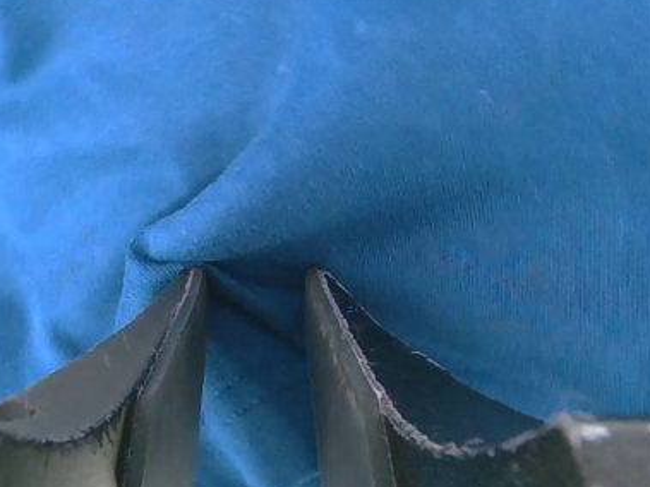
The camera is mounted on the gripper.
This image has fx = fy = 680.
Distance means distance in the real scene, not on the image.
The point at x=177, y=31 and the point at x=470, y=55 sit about 0.06 meters from each other.
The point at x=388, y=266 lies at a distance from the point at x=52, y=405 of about 0.08 meters.
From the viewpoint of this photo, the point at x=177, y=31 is 0.14 meters away.
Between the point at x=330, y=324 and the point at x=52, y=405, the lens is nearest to the point at x=52, y=405.
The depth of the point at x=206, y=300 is 0.15 meters.
